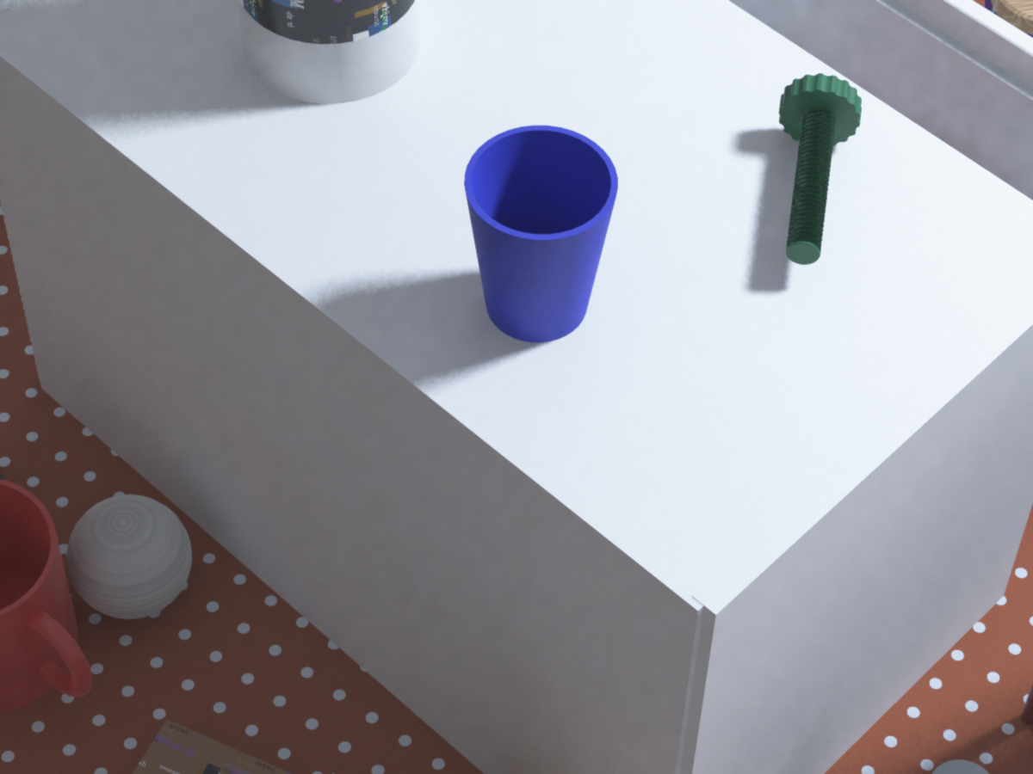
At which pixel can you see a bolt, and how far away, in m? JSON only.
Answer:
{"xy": [818, 129], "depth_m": 1.168}

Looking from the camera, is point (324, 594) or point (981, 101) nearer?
point (324, 594)

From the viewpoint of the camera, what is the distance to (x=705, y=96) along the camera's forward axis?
47.85 inches

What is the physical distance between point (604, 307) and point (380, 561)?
20.0 centimetres

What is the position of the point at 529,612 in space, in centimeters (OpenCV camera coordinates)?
(0.6, 10.4, 115.9)

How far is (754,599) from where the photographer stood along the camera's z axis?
1063 mm

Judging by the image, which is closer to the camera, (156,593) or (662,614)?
(662,614)

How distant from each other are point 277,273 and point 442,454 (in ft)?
0.37

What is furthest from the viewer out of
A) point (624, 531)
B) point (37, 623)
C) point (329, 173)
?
point (37, 623)

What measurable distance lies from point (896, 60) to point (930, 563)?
40.9cm

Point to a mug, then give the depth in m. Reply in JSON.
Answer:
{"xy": [37, 612], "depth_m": 1.283}

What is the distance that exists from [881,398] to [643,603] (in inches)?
5.57

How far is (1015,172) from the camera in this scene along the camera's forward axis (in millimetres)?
1513

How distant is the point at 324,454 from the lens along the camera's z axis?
1223 millimetres

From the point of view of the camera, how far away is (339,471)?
1.22 meters

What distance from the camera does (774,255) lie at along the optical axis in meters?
1.16

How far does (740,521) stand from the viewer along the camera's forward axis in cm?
106.5

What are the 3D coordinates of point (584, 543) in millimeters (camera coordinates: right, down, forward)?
(29, 67, 1077)

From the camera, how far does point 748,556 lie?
105.4 centimetres
